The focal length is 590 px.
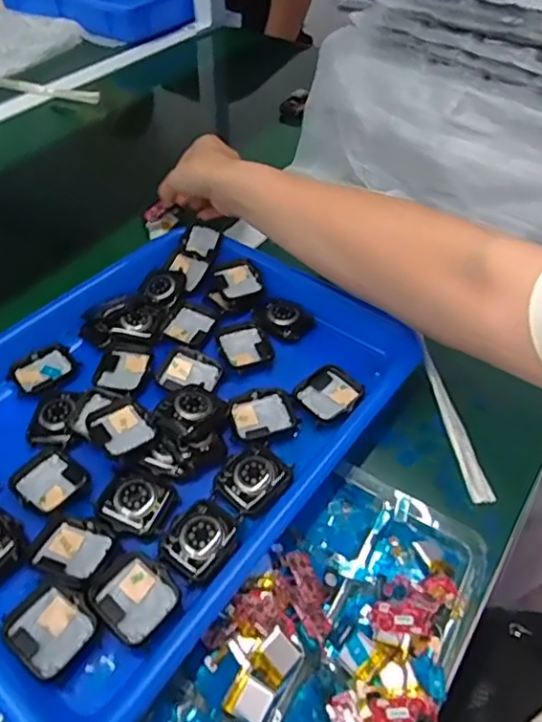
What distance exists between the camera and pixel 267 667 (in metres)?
0.312

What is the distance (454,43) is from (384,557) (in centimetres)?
40.1

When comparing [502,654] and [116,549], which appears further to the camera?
[502,654]

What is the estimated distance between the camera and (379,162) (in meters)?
0.518

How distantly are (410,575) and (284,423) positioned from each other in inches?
4.48

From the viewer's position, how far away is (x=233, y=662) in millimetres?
317

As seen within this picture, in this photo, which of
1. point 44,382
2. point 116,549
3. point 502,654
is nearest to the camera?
point 116,549

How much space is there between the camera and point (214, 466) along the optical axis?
37.7 centimetres

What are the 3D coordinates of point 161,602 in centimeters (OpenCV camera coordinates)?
(-5.7, 12.3, 32.0)

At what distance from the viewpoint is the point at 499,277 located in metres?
0.334

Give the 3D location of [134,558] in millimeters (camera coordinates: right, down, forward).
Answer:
(-75, 106, 333)

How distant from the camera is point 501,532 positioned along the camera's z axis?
1.211 ft

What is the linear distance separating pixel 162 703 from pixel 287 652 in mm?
65

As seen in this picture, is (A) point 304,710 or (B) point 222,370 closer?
(A) point 304,710

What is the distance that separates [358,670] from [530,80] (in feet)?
1.380

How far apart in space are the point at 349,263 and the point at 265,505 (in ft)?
0.544

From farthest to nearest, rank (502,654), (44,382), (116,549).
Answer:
1. (502,654)
2. (44,382)
3. (116,549)

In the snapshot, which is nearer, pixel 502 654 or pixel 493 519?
pixel 493 519

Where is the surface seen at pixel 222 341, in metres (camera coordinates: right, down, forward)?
(-0.037, -0.016, 0.442)

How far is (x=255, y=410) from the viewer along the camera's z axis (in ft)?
1.331

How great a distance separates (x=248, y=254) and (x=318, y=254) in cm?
9.0

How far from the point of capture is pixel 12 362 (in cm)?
41.9

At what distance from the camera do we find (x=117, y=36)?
2.848 feet
